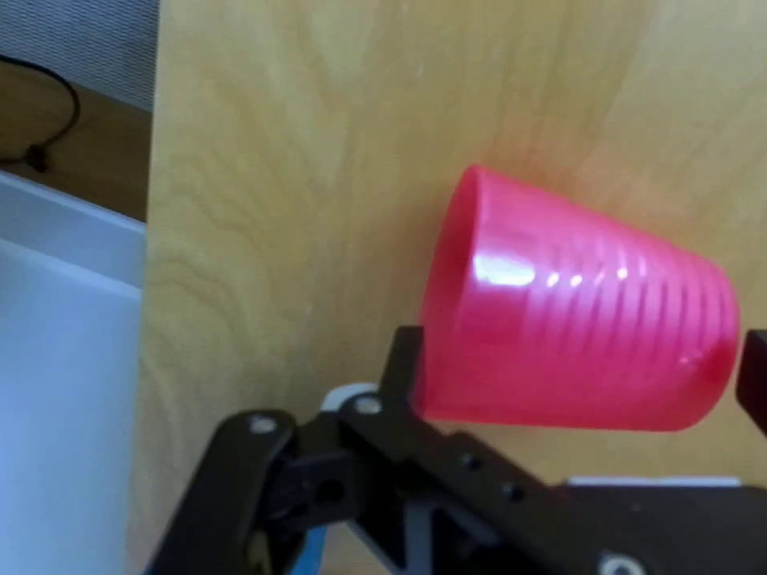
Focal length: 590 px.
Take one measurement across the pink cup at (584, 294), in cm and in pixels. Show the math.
True size ~ 6.3 cm
Endpoints: (566, 427), (596, 213)
Size in pixels = sqrt((596 - 566)**2 + (427 - 213)**2) = 216 px
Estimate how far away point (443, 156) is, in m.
0.20
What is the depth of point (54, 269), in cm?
103.1
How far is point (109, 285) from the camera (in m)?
1.06
